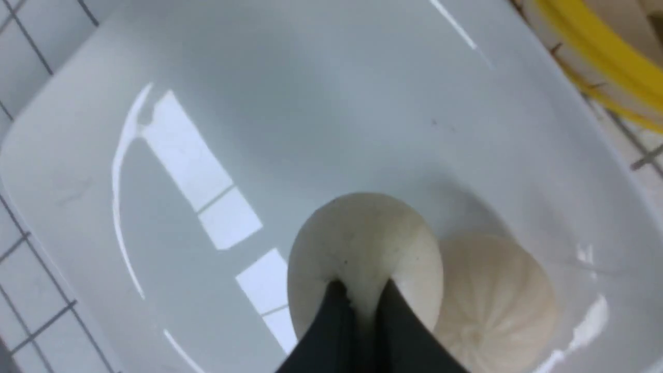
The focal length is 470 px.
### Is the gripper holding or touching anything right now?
Yes, a pale, rounded object.

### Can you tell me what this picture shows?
A dark gripper is at a pale, rounded object over a shiny white dish, with a second cream-colored rounded object beside it.

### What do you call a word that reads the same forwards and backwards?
It is called a palindrome.

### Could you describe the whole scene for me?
A glossy white dish with rounded corners sits on a white tiled surface with dark grout lines, and bright reflections show on the dish. Two pale, rounded objects are near the bottom, one of them at the tips of a dark gripper. Part of something with a yellow rim is visible in the upper right corner.

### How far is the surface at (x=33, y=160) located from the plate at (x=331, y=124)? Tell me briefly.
distance from the surface at (x=33, y=160) to the plate at (x=331, y=124) is roughly 158mm

